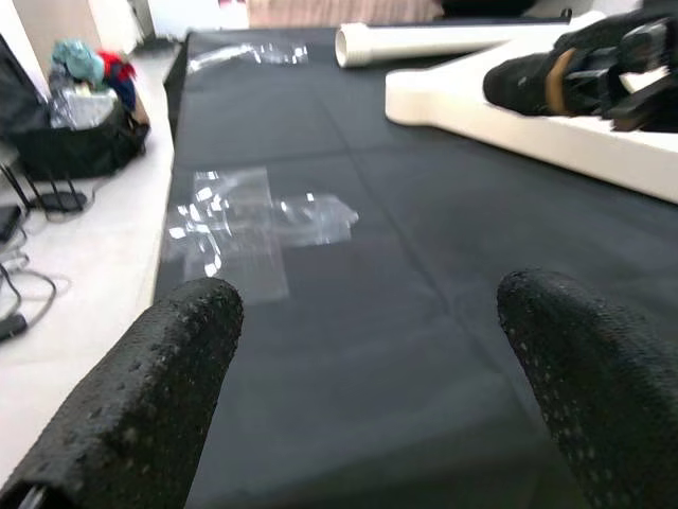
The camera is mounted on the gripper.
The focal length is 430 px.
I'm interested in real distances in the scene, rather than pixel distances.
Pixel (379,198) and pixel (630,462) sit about 10.9 inches from each other.
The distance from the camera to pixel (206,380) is 3.1 inches.
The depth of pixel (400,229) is 11.7 inches.
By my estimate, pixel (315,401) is 7.5 inches from the camera.
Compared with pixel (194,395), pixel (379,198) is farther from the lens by 10.0 inches.
